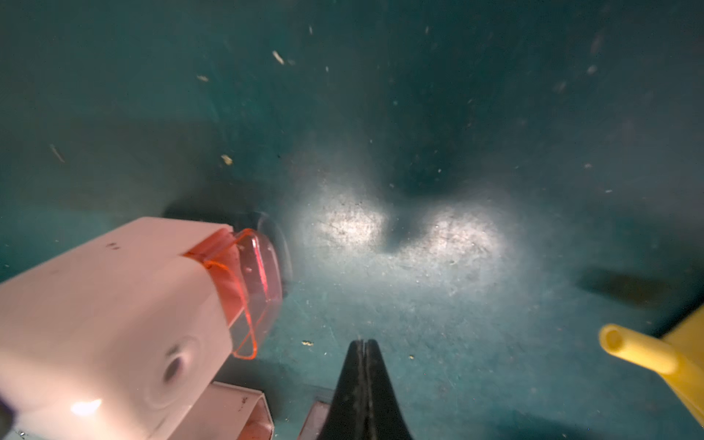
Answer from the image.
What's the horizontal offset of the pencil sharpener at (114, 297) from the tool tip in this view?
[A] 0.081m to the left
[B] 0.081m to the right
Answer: [A]
